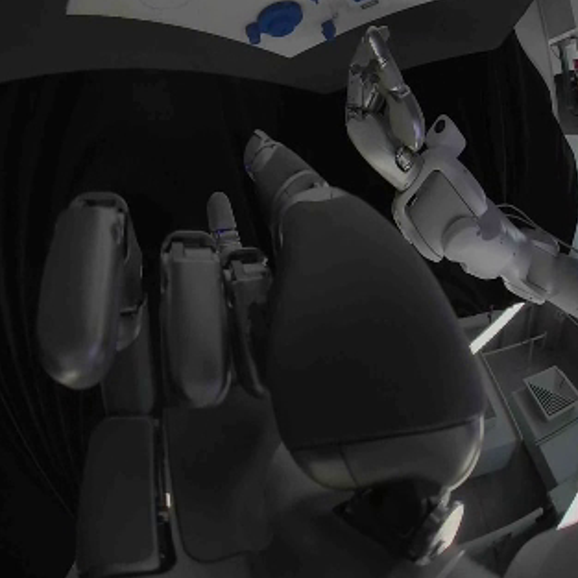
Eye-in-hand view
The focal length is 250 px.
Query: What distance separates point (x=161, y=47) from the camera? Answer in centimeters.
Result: 23.9
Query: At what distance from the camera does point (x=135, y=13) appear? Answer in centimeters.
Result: 15.4
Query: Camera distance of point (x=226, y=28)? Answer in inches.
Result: 9.6
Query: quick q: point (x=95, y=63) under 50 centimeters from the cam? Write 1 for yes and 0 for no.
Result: 1
